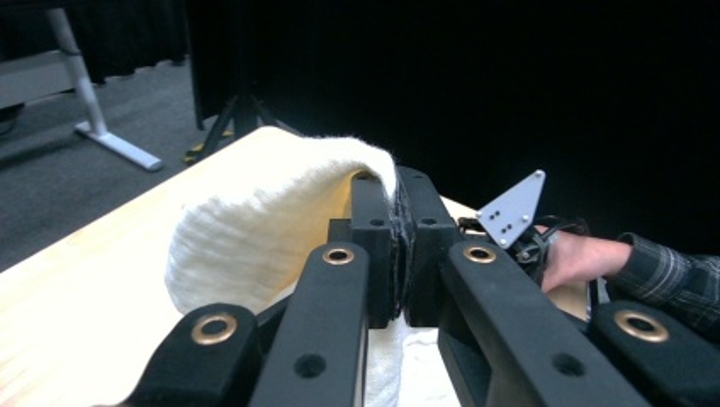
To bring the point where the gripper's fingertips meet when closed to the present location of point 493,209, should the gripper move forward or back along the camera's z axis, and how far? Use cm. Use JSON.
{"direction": "forward", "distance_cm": 28.3}

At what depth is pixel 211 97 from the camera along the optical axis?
58.95 inches

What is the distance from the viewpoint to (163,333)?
374 millimetres

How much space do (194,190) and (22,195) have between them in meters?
1.335

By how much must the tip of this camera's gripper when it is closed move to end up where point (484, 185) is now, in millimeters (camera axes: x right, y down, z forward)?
(355, -55, 967)

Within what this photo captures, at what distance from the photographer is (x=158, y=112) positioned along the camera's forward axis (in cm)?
196.8

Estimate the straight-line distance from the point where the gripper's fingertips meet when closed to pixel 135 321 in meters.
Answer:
0.382

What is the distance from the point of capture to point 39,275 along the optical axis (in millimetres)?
403

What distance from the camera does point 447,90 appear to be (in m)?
1.034

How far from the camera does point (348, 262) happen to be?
0.074 m

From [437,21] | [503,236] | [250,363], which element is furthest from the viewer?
[437,21]

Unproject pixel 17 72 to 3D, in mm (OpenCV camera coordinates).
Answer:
(-1267, -488, 1357)

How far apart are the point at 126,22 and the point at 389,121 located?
1.783 meters

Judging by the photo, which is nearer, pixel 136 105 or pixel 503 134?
pixel 503 134

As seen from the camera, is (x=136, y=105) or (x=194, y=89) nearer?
(x=194, y=89)

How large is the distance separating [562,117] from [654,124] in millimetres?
177

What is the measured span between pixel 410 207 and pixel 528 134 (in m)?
0.966

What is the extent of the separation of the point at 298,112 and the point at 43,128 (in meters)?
1.285

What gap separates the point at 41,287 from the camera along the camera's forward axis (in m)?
0.393

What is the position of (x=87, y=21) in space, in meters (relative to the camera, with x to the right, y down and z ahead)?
(-1.391, -0.932, 1.864)

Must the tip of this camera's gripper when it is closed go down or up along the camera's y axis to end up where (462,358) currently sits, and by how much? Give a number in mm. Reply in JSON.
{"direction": "down", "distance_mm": 30}

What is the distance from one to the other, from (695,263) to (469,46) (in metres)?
0.717

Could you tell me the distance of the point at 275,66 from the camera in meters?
1.437

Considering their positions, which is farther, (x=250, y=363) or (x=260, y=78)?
(x=260, y=78)

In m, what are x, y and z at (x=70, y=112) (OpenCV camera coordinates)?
(-1.480, -0.465, 1.867)

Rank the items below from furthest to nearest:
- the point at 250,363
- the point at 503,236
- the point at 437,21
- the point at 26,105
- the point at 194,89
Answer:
the point at 26,105 > the point at 194,89 > the point at 437,21 > the point at 503,236 > the point at 250,363

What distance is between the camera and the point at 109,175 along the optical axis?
5.048 feet
